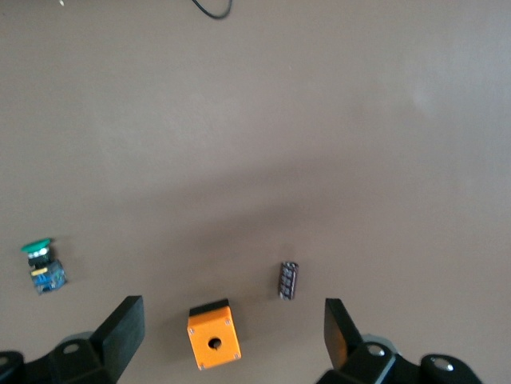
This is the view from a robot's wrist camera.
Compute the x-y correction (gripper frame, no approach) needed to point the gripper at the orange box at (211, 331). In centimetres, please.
Left 6 centimetres, then down 20 centimetres.
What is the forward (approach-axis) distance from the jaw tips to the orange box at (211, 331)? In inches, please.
12 inches.
